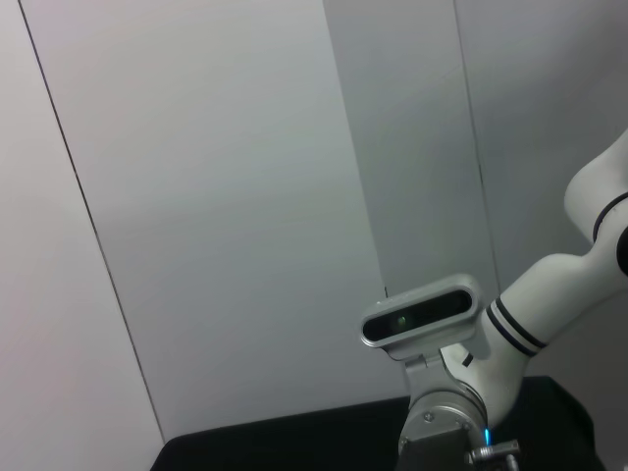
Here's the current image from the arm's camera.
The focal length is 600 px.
pixel (x=259, y=215) camera distance = 87.5cm.
farther item, pixel (x=254, y=410) vs pixel (x=72, y=214) = Pixel (x=254, y=410).
camera-to-pixel (x=352, y=396) distance = 95.0cm.
pixel (x=180, y=227) depth = 87.6cm.
pixel (x=606, y=141) camera depth = 89.8cm.
